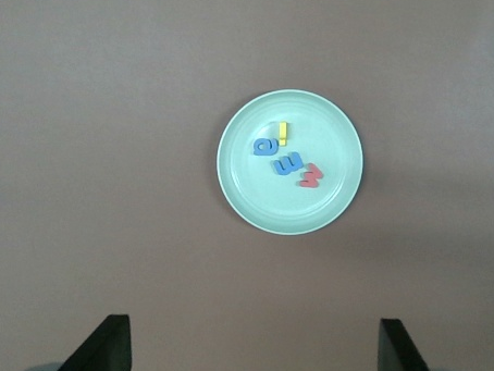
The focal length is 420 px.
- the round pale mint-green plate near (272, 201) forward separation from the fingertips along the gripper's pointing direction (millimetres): 441
